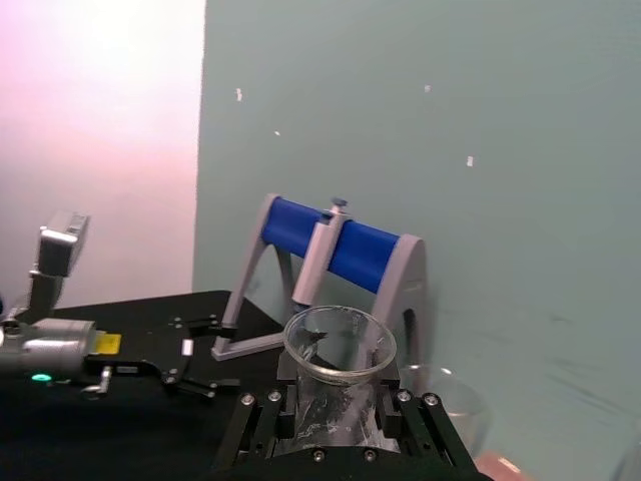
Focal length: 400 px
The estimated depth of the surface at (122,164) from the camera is 0.983m.
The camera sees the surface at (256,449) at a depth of 0.116m.
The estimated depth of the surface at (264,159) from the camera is 0.811m.
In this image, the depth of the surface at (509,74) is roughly 0.410m.
